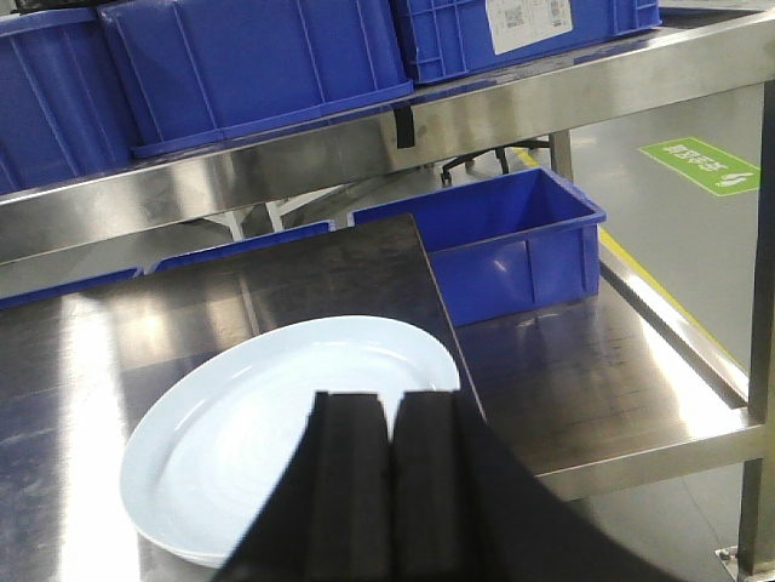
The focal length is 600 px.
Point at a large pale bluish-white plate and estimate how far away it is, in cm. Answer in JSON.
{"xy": [208, 454], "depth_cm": 33.1}
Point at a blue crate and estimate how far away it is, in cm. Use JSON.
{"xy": [510, 241], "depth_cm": 114.9}
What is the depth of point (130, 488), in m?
0.304
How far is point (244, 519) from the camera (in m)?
0.284
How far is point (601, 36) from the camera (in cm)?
72.6
